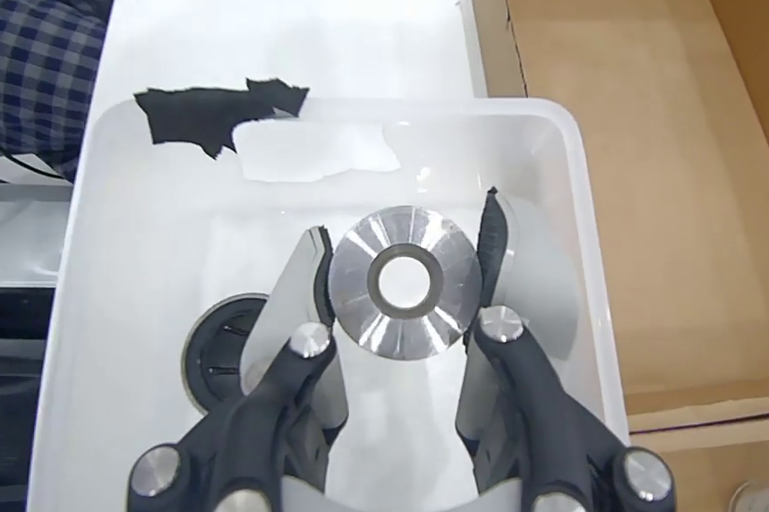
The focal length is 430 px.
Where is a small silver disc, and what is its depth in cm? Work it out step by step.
Pixel: (401, 317)
Endpoints: (405, 206), (405, 359)
Size in pixels = 359 - 206 = 153 px
Physical size ≈ 3.9 cm
Depth = focal length * physical size / size in pixels = 430 * 3.9 / 153 = 11.0 cm
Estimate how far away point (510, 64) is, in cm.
23.7
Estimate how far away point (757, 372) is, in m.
0.24
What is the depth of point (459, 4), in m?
0.32
